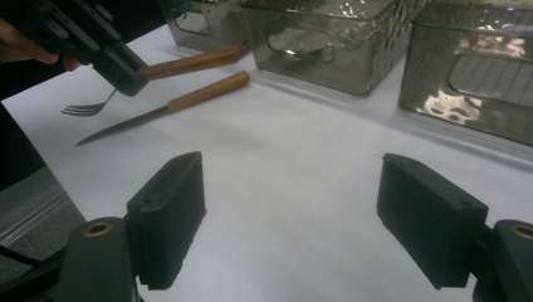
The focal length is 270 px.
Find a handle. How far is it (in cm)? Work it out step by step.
Position in the image: (235, 81)
Edges: (168, 109), (248, 76)
Apparent span = sqrt((248 - 168)^2 + (109 - 76)^2) = 87 px
Actual span ≈ 9.7 cm
Depth = focal length * actual span / apparent span = 270 * 9.7 / 87 = 30.1 cm
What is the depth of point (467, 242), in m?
0.067
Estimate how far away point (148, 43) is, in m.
0.479
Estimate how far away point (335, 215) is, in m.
0.184
